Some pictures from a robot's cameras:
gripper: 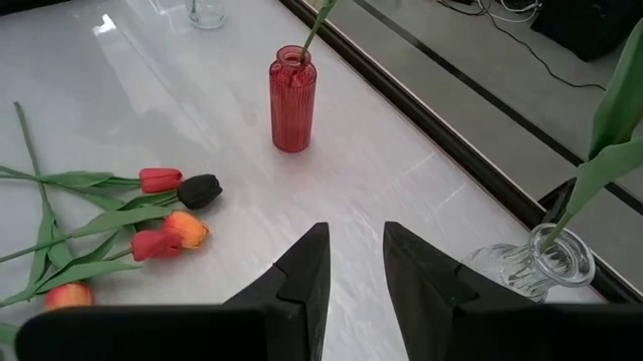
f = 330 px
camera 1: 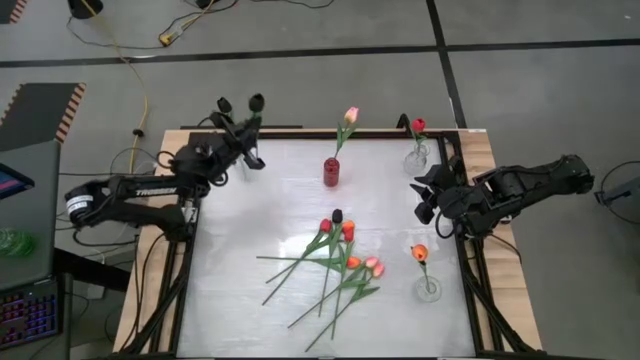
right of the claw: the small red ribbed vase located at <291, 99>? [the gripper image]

no

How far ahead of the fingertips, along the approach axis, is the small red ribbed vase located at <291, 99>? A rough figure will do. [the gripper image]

27 centimetres.

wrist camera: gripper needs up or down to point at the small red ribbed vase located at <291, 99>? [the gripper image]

Should be up.

